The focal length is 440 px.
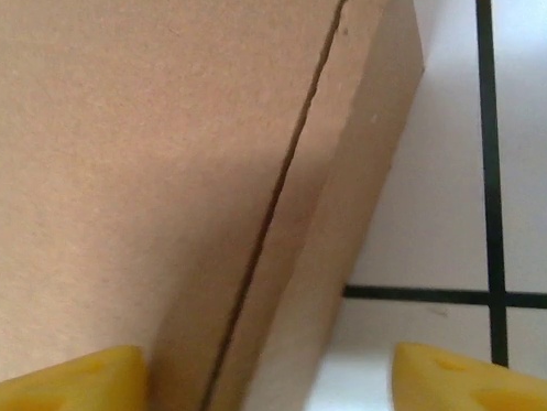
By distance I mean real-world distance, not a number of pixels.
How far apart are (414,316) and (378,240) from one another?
2.3 cm

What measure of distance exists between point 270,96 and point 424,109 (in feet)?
0.188

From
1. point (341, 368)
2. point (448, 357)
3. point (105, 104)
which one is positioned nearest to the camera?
point (448, 357)

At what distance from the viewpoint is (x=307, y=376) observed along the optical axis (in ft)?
0.395

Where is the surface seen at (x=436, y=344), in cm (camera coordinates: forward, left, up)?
(11.6, -4.3, -3.7)

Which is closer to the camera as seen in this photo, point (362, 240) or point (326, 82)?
point (326, 82)

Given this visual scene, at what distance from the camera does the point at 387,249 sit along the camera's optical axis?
12.5cm

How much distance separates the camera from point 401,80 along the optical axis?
0.110 metres

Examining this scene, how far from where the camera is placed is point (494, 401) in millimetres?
71

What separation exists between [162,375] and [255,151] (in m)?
0.051

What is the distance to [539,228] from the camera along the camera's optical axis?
0.110 m

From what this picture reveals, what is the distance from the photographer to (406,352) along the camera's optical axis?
0.085 m

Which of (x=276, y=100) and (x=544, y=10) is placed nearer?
(x=276, y=100)

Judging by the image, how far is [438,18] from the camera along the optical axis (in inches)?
5.03

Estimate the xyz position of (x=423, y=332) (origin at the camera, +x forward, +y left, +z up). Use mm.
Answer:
(118, -40, -34)

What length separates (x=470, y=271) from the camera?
115mm

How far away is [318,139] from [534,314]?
0.071m

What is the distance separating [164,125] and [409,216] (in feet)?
0.234

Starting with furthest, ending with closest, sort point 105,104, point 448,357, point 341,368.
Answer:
point 341,368
point 105,104
point 448,357

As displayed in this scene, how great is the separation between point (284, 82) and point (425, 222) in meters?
0.060

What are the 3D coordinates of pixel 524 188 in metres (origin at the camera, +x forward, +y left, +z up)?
(0.113, -0.064, 0.004)

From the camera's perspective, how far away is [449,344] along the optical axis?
0.377 ft

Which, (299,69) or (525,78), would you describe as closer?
(299,69)
